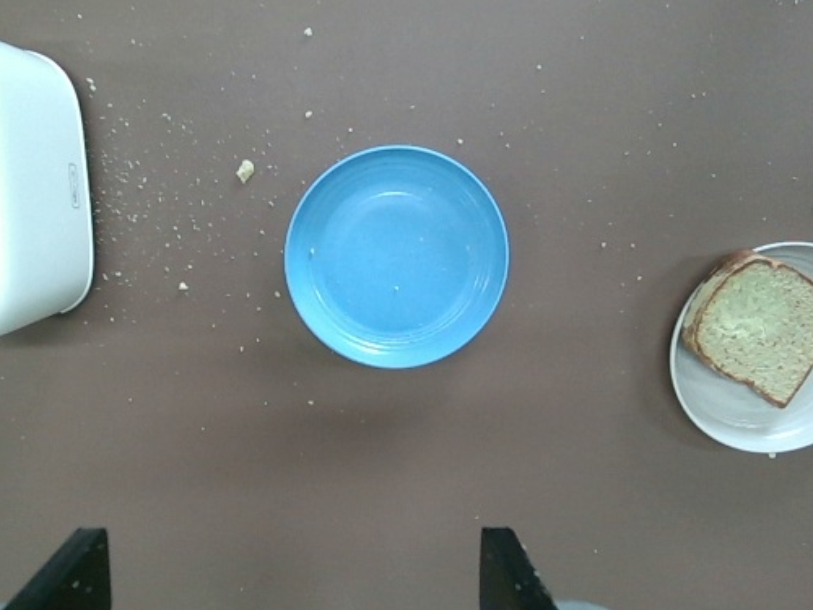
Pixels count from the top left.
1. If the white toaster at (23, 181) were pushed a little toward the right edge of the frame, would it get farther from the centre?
no
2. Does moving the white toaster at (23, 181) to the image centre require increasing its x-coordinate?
yes
